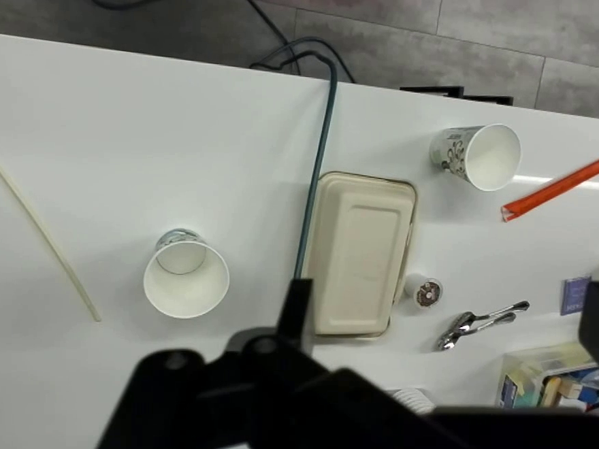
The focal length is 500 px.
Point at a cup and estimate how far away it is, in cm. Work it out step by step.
Position in the image: (187, 269)
Edges: (155, 308), (210, 246)
Size in pixels = √((210 - 155)² + (308 - 246)²) = 83 px
Physical size ≈ 8.8 cm
Depth = focal length · physical size / size in pixels = 500 · 8.8 / 83 = 53.0 cm
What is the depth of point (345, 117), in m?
0.666
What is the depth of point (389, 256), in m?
0.664
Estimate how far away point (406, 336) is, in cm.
80.8
